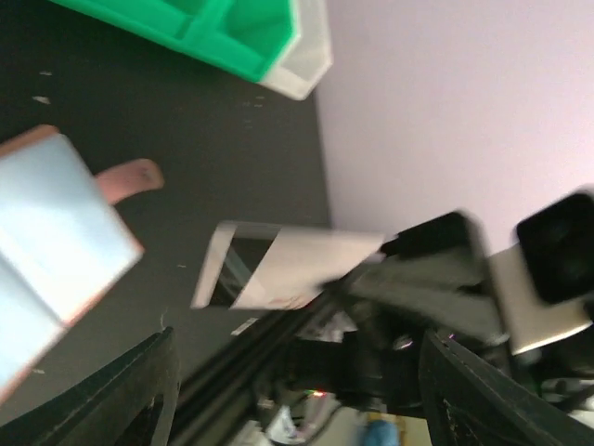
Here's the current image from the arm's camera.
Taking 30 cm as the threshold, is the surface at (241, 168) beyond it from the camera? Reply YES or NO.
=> YES
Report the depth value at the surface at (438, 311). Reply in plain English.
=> Relative to the camera, the surface at (438, 311) sits at a depth of 15.5 cm.
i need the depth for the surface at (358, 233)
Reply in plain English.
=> The camera is separated from the surface at (358, 233) by 74.2 cm.
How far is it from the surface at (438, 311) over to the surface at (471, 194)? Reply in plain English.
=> A straight line from the surface at (438, 311) to the surface at (471, 194) would be 56.1 cm long.
